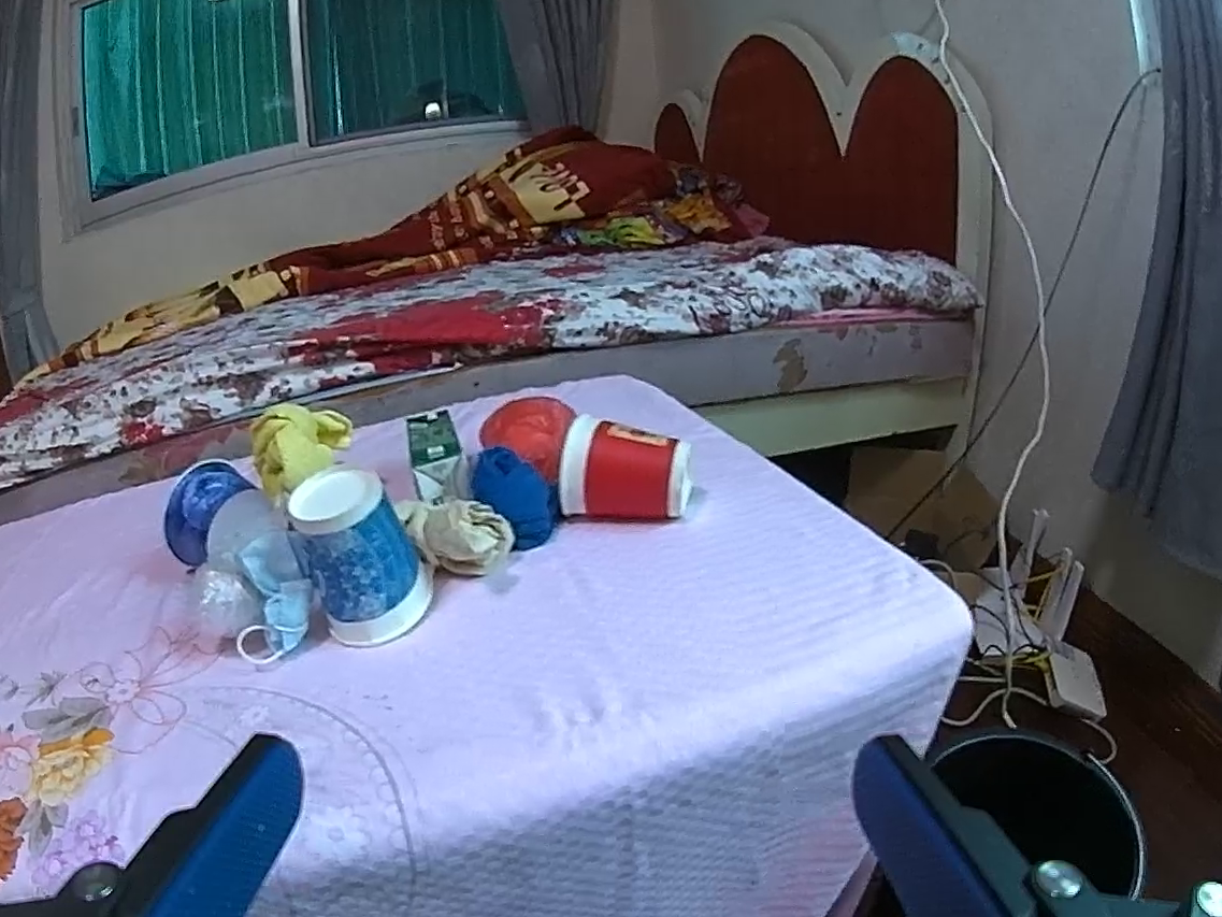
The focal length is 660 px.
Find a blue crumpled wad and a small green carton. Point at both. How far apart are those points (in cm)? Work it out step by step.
Blue crumpled wad: at (515, 496), depth ≈ 42.7 cm
Small green carton: at (431, 449), depth ≈ 45.6 cm
Offset in the image plane ≈ 7.2 cm
Depth offset = 45.6 - 42.7 = 2.9 cm
Total distance = √(offset in the image plane² + depth offset²) = √(7.2² + 2.9²) = 7.8 cm
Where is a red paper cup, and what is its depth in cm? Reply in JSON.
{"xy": [622, 467], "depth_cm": 43.1}
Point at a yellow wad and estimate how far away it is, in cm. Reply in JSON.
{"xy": [297, 443], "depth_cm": 45.7}
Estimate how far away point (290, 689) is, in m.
0.334
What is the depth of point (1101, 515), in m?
0.842
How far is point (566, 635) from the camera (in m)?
0.355
